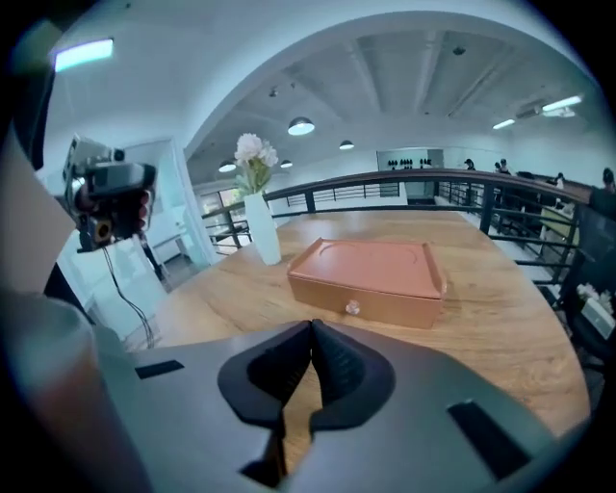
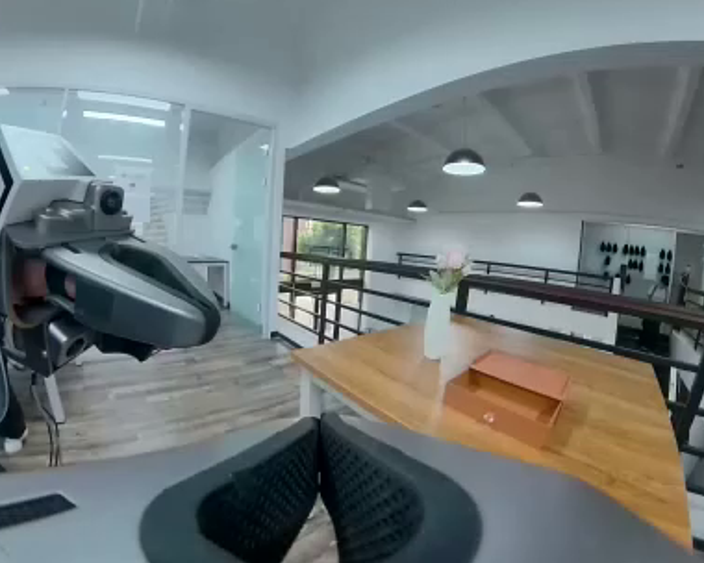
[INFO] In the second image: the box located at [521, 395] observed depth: 640 mm
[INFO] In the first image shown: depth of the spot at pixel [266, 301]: 313 mm
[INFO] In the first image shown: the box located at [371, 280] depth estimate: 210 mm
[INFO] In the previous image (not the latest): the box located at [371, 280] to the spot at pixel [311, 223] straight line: 654 mm
